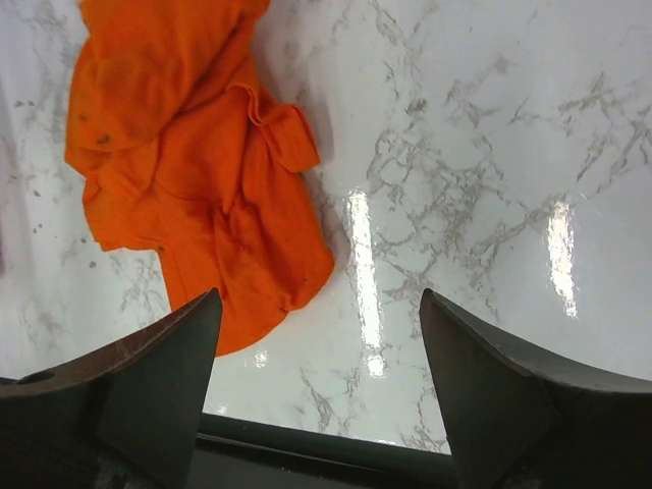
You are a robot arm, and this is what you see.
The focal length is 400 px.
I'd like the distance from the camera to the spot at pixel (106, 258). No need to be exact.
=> 38 centimetres
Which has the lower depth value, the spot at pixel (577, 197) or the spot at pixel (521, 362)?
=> The spot at pixel (521, 362)
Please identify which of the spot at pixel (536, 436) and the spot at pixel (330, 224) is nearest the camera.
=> The spot at pixel (536, 436)
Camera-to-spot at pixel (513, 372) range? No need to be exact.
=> 8 centimetres
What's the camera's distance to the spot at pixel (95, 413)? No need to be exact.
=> 7 centimetres
